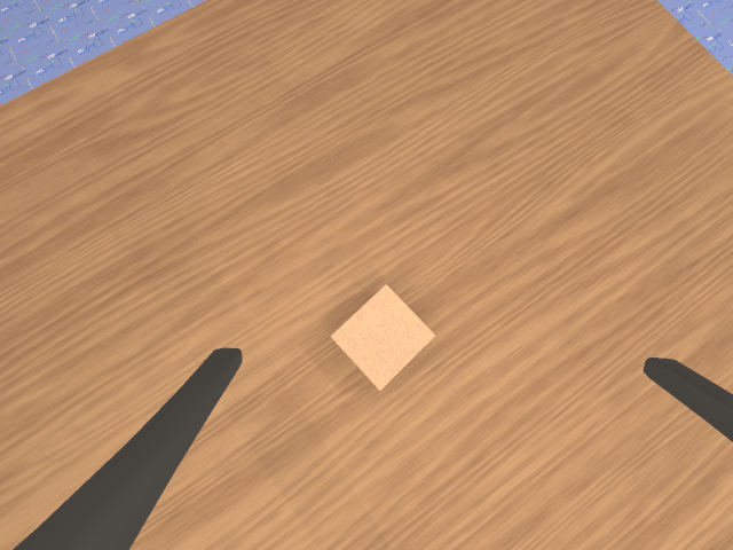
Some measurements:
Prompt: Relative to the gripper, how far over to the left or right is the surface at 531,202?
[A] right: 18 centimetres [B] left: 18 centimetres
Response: A

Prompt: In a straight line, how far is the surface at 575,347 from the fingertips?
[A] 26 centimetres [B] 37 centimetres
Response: B

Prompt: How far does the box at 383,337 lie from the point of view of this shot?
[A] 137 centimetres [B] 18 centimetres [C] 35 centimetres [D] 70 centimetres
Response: C

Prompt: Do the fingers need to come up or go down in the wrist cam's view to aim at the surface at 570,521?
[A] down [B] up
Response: A

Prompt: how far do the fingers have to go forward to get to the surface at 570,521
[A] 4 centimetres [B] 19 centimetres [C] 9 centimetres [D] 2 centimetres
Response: B

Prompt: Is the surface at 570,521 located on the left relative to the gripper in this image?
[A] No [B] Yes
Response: A

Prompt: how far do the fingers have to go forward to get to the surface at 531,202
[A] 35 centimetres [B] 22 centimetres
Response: A

